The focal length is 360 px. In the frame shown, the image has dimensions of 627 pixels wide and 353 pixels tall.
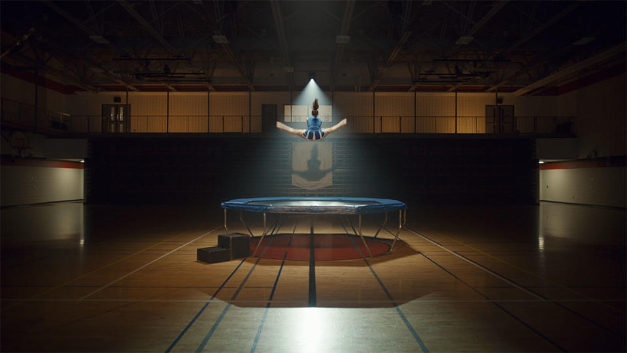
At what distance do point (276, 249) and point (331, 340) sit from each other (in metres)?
3.54

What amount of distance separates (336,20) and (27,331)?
12714 mm

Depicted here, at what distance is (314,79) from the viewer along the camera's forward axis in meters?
17.4

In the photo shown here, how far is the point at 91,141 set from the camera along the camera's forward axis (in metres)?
16.6

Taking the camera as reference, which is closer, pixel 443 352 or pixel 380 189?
pixel 443 352

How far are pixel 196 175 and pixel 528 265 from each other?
564 inches

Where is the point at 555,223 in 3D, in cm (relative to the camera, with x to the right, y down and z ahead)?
(661, 128, 990)

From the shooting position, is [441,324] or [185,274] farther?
[185,274]

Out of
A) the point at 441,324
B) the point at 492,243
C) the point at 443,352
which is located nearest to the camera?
the point at 443,352

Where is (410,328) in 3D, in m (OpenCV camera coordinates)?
(0.76, 1.18, 2.81)

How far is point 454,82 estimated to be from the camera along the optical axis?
14.4 m

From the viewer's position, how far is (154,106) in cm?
1873

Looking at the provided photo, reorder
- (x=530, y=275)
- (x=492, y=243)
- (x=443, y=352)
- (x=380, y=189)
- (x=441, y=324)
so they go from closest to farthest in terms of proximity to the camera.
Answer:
(x=443, y=352) < (x=441, y=324) < (x=530, y=275) < (x=492, y=243) < (x=380, y=189)

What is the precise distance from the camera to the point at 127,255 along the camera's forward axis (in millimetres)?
5516

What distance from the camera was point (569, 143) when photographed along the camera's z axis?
651 inches

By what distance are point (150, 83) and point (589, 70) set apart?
19.2 meters

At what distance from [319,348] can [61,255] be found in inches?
194

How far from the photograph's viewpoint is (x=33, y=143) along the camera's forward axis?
15.4 metres

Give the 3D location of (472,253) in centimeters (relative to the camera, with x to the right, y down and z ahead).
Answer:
(254, 123, 579)

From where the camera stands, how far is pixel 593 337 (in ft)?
8.68

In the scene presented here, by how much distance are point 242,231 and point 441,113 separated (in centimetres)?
1414

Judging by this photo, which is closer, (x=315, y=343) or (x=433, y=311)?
(x=315, y=343)

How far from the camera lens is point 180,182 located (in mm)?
16578
